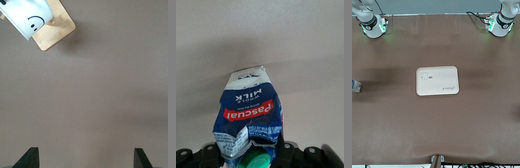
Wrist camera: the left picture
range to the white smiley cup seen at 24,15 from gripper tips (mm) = 316
